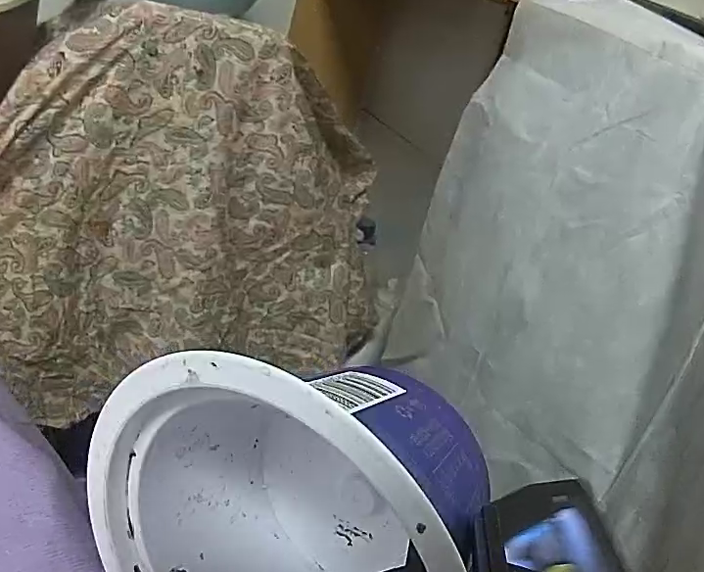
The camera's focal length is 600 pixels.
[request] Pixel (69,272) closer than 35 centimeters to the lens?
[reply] No
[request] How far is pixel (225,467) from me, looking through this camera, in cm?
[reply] 13.4 centimeters
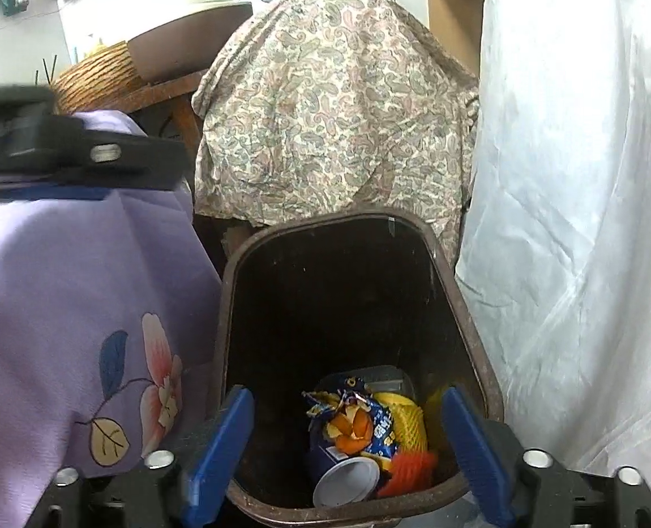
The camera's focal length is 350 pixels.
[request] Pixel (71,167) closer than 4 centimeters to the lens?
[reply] No
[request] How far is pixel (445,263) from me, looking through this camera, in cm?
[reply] 30.0 centimeters
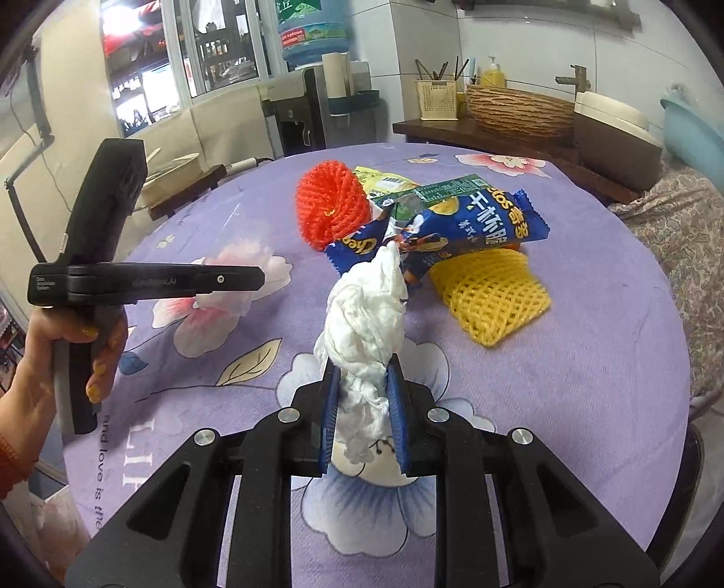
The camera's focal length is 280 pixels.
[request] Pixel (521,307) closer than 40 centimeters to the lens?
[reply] Yes
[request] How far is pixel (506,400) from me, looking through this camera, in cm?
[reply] 14.2 centimeters
